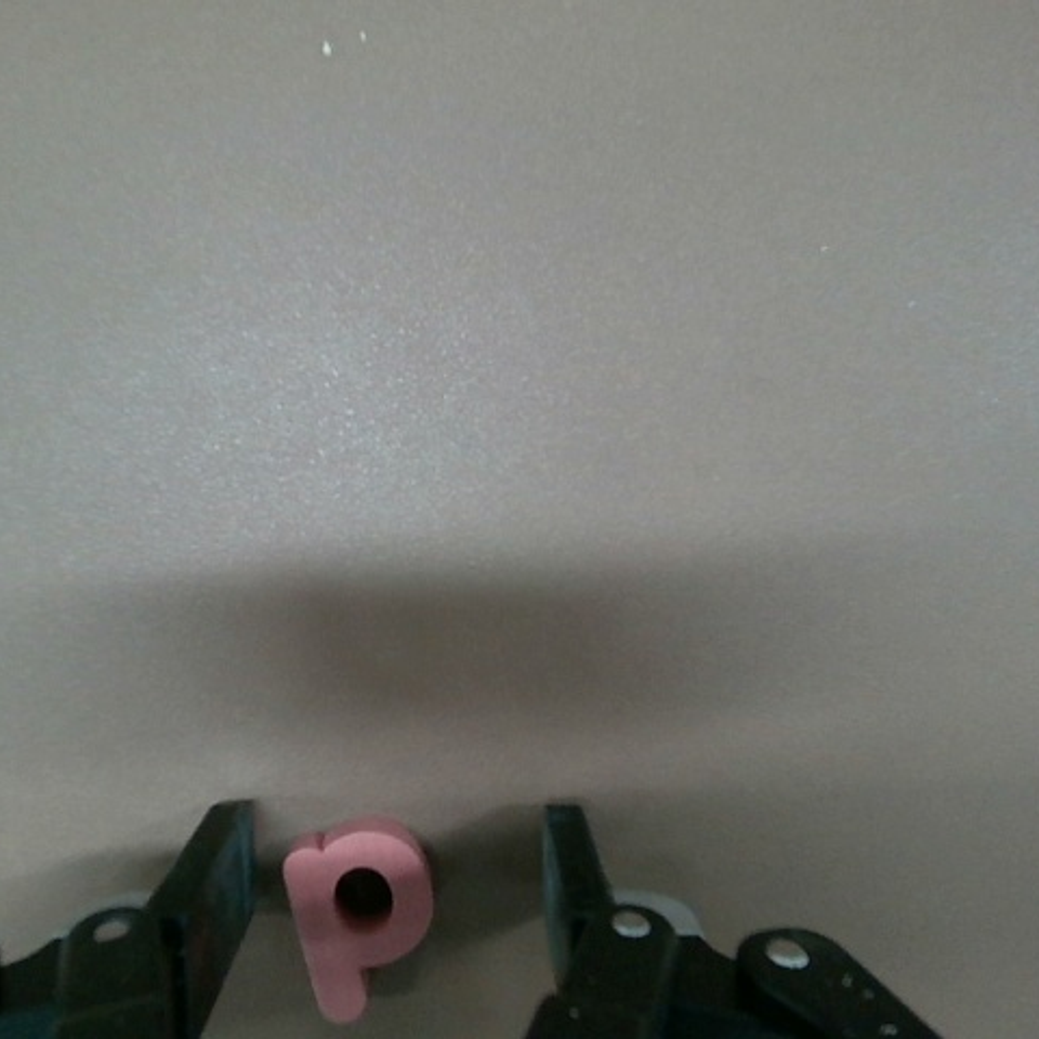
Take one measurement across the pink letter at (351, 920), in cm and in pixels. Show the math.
Physical size ≈ 2.5 cm
Edge pixels: (299, 935), (432, 899)
Apparent size = √((432 - 299)² + (935 - 899)²) = 138 px
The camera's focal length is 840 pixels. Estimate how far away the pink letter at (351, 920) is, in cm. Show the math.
Distance from the camera = focal length · physical size / apparent size = 840 · 2.5 / 138 = 15.2 cm
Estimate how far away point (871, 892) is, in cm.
15.9
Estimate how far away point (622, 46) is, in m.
0.157
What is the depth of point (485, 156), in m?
0.156
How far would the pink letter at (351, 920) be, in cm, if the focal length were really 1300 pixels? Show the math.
Distance from the camera = focal length · physical size / apparent size = 1300 · 2.5 / 138 = 23.6 cm
